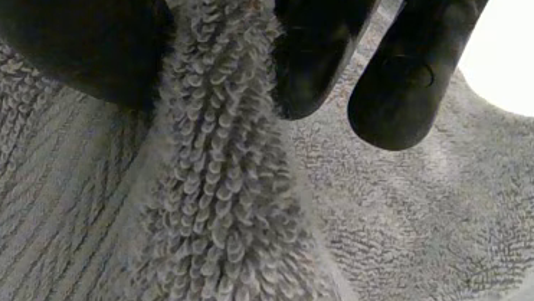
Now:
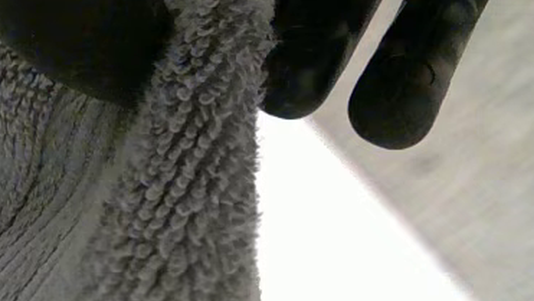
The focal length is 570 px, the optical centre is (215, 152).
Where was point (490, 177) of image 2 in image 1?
out of view
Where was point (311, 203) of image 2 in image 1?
out of view
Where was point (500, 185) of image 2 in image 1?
out of view
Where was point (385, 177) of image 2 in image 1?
out of view
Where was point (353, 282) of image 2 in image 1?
out of view
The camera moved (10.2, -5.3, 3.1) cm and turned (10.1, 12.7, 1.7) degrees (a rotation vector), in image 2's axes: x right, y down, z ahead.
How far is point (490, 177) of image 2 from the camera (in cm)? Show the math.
Match in image 1: out of view, so can't triangulate
Depth by eye ≈ 60.5 cm
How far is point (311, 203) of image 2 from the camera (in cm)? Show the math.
Match in image 1: out of view, so can't triangulate
Depth by eye ≈ 56.8 cm
